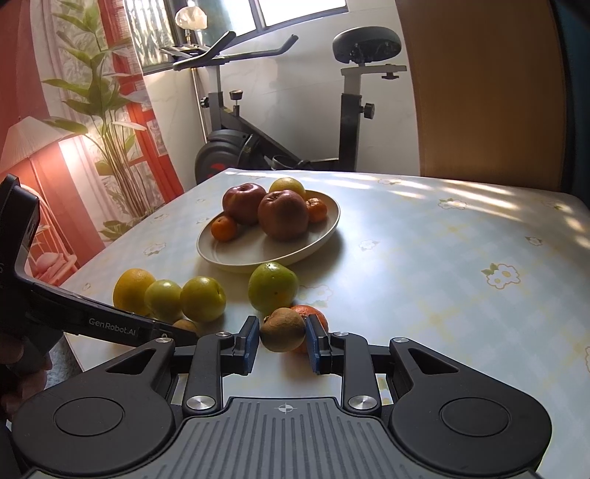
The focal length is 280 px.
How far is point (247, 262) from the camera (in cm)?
33.9
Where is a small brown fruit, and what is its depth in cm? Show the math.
Location: (283, 328)
Edge pixels: (282, 307), (282, 352)
Size in the image = 352 − 307 = 45 px
Physical size ≈ 2.3 cm
Depth = focal length × physical size ÷ size in the image = 280 × 2.3 ÷ 45 = 14.3 cm
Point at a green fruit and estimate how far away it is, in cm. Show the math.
Location: (273, 285)
Edge pixels: (259, 311), (283, 266)
Size in the image = √((283 − 259)² + (311 − 266)²) = 51 px
Physical size ≈ 4.6 cm
Depth = focal length × physical size ÷ size in the image = 280 × 4.6 ÷ 51 = 25.3 cm
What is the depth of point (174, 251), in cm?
42.1
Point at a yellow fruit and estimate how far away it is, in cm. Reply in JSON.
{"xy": [134, 282], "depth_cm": 27.8}
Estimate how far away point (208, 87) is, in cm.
126.4
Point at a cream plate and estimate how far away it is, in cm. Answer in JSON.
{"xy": [253, 248], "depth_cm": 36.3}
